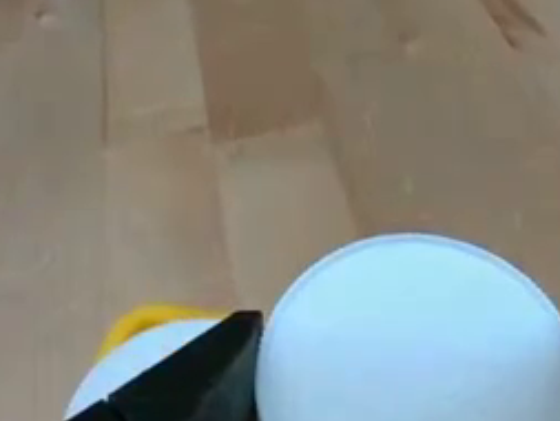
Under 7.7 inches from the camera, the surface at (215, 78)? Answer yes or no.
No
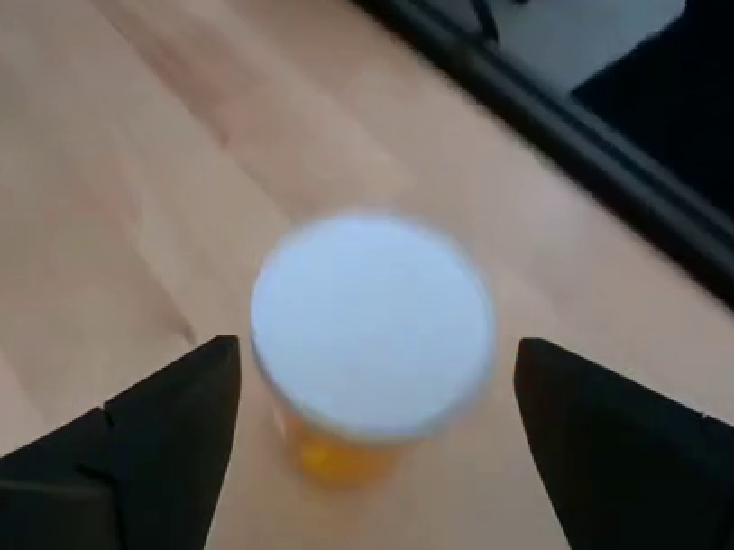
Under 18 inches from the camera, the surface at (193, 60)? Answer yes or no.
Yes
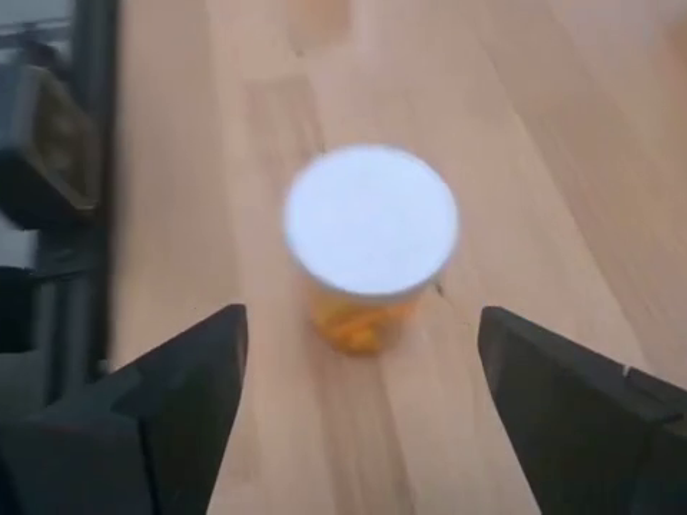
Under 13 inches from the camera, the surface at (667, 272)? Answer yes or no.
Yes
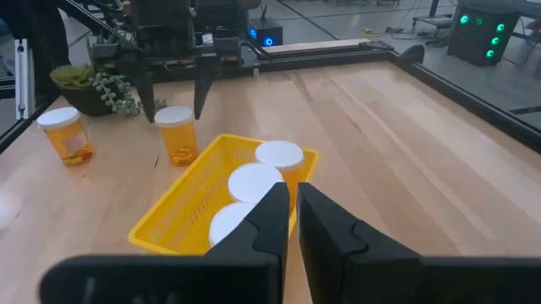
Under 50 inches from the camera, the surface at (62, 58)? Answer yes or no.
Yes
